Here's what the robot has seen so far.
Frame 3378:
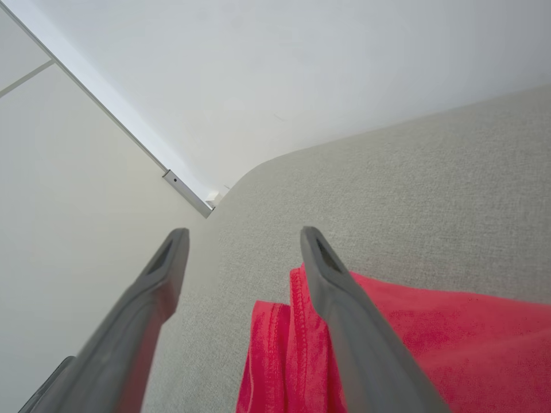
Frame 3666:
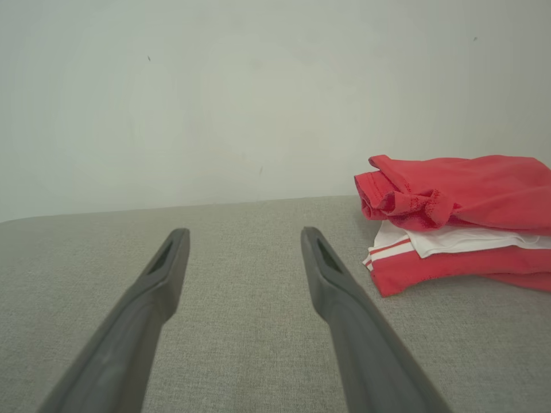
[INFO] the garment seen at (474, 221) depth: 216 millimeters.
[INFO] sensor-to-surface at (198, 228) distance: 367 millimeters.
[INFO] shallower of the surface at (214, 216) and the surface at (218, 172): The surface at (214, 216).
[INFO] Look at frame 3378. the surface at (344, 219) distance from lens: 252 millimeters.
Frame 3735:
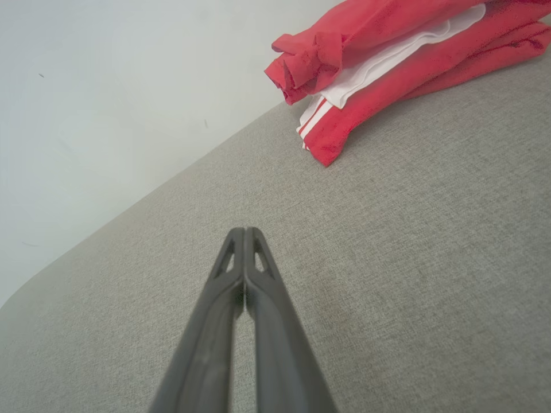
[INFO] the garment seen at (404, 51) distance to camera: 202 millimeters.
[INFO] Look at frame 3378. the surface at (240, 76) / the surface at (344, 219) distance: 474 millimeters.
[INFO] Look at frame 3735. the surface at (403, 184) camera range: 181 millimeters.
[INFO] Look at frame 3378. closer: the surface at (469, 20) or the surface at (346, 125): The surface at (469, 20).
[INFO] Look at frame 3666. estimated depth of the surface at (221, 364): 185 millimeters.
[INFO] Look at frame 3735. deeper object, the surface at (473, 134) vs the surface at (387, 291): The surface at (473, 134).
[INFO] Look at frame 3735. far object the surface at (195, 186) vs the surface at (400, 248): The surface at (195, 186).
